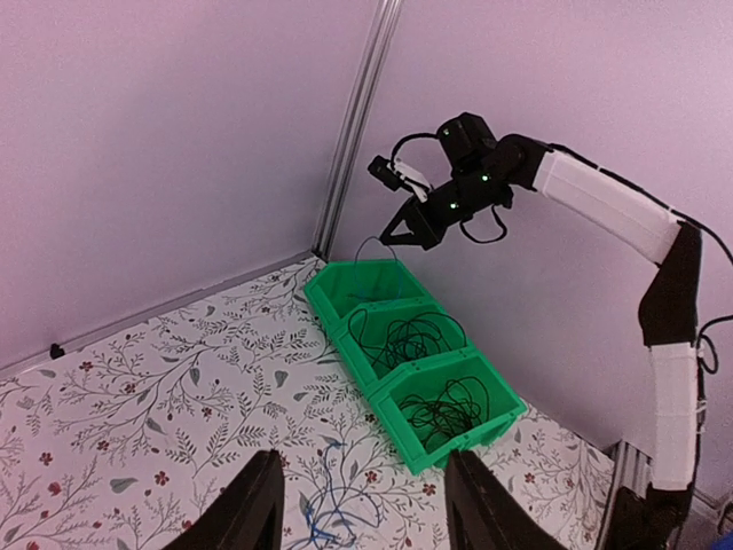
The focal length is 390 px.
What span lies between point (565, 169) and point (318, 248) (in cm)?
56.2

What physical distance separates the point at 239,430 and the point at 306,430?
3.28 inches

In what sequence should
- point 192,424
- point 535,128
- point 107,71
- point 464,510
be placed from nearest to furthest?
point 464,510 → point 107,71 → point 192,424 → point 535,128

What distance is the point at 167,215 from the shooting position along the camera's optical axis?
509mm

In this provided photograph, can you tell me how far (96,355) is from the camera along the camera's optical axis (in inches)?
17.26

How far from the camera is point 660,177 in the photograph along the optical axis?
0.441 m

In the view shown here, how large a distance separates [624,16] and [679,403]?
1.712ft

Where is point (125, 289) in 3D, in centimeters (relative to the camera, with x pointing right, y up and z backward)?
(-35.4, -2.9, -50.8)

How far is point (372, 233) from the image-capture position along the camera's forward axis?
78.4 cm

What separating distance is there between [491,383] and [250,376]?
1.110 feet

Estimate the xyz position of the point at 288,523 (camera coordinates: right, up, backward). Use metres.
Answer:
(-0.080, -0.268, -0.350)

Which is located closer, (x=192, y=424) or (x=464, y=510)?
(x=464, y=510)

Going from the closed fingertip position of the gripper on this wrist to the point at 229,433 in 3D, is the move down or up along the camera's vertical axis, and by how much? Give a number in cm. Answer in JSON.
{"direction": "down", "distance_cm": 14.3}

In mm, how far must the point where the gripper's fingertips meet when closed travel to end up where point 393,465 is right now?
403

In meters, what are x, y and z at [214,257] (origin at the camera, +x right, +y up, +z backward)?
(-0.252, 0.022, -0.631)

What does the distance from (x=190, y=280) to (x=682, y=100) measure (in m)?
0.813

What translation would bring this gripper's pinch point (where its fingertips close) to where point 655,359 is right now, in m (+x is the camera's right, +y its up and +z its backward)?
(0.313, -0.044, -0.238)

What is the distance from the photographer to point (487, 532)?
2.45 inches

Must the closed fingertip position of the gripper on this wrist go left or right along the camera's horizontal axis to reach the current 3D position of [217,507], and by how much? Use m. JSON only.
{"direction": "left", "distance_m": 0.030}

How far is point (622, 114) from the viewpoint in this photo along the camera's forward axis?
448 mm

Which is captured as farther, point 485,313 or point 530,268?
point 485,313

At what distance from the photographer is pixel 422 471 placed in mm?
415

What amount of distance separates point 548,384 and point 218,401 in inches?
21.84

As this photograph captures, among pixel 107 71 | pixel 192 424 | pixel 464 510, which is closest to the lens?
pixel 464 510

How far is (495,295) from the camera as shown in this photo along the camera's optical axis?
658mm

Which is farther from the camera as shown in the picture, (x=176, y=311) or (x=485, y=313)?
(x=485, y=313)

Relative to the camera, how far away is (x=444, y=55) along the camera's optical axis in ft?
1.909
